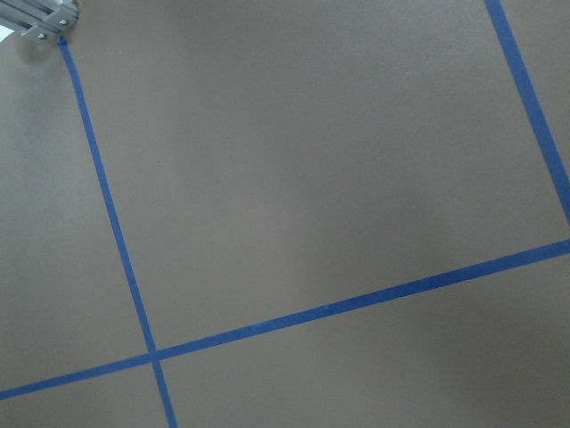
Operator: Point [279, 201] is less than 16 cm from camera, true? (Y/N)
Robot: N.
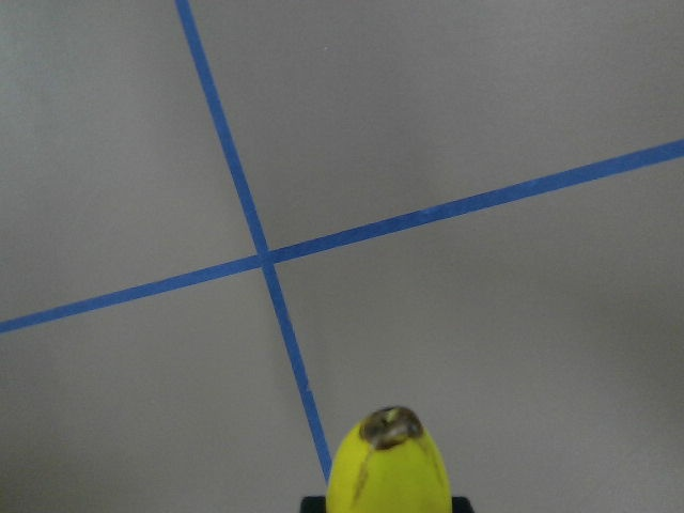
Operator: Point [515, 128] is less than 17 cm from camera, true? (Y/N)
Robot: N.
